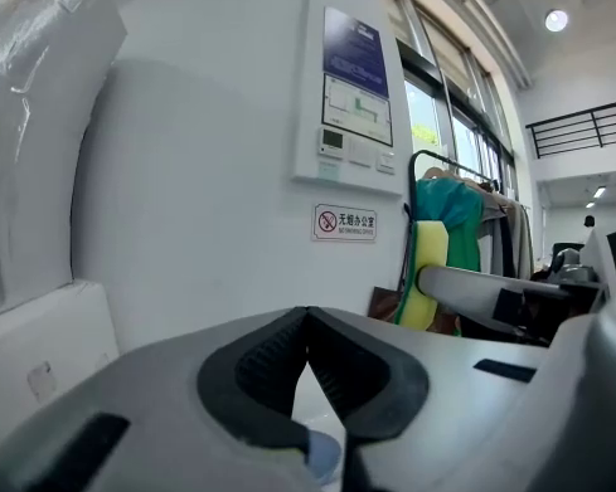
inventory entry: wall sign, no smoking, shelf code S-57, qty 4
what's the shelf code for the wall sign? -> it's S-57
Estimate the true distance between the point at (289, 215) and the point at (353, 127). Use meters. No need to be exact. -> The point at (289, 215) and the point at (353, 127) are 0.36 m apart.
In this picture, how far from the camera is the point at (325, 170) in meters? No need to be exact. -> The z-distance from the camera to the point at (325, 170) is 0.51 m.
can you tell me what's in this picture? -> a black gripper points into a white-walled office, with a yellow sponge-like item and a rack of hanging clothes off to the right near some tall windows.
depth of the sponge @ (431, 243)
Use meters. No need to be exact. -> Relative to the camera, the sponge @ (431, 243) sits at a depth of 0.14 m.
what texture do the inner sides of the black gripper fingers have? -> ridged
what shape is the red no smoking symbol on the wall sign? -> circle
